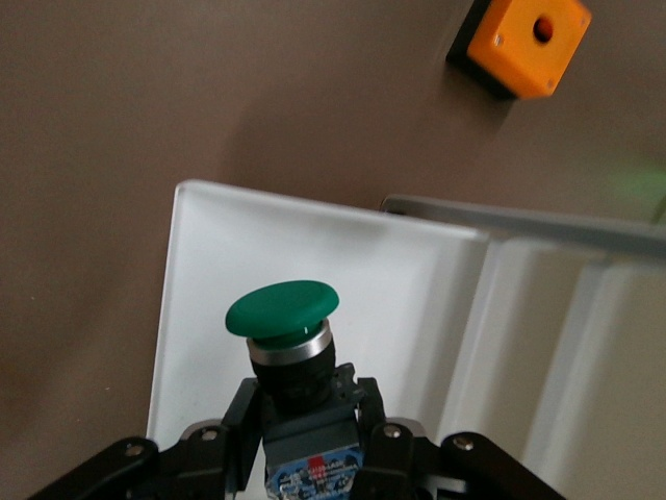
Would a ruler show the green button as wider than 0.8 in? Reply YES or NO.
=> YES
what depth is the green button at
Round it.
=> 5 in
